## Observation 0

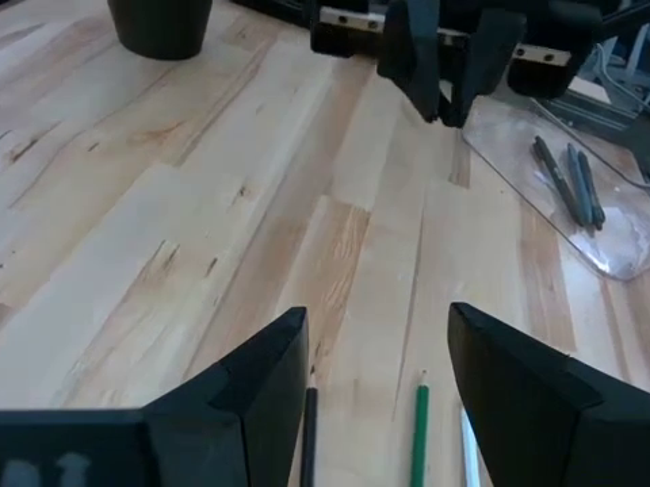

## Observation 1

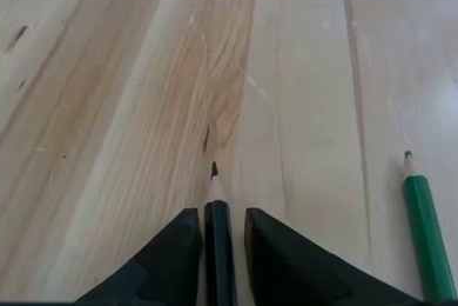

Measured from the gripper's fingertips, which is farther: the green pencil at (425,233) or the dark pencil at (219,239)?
green pencil

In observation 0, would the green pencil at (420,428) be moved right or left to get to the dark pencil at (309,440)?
left

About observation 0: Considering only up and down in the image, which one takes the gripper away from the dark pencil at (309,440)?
up

